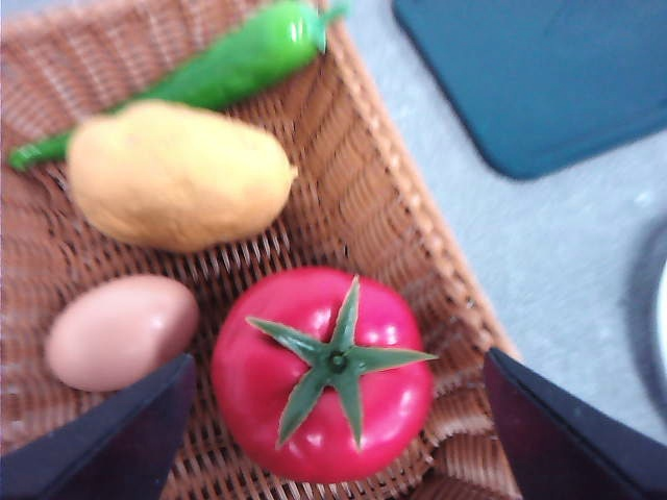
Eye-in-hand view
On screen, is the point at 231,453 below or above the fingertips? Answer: below
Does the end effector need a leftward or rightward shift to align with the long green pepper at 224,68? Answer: left
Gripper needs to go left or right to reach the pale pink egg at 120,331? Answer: left
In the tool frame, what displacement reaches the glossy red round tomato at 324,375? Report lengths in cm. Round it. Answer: left 1 centimetre, down 2 centimetres, forward 3 centimetres
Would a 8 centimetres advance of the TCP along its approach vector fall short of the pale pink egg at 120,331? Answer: no
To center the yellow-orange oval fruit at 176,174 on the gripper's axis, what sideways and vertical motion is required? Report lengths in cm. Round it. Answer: left 7 centimetres, up 3 centimetres
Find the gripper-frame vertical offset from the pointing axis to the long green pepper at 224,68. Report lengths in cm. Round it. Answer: up 7 centimetres
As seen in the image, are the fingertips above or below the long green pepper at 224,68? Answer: below
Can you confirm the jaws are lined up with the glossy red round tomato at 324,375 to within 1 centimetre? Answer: no
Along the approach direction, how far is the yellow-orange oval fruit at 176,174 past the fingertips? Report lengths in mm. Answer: ~86 millimetres
